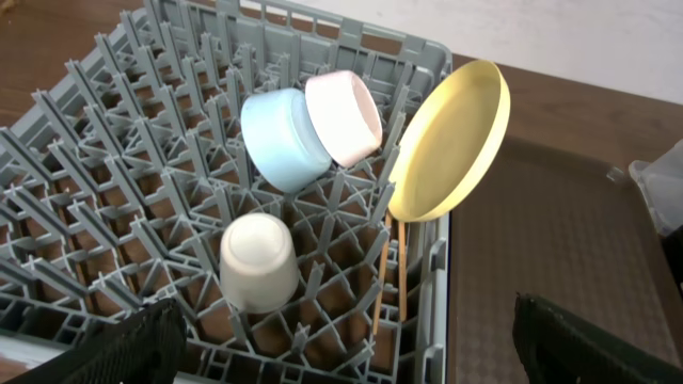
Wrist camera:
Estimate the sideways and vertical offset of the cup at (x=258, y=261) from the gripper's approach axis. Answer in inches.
2.7 left; 4.0 down

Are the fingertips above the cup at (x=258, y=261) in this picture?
no

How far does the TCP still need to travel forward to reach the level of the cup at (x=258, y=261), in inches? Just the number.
6.1

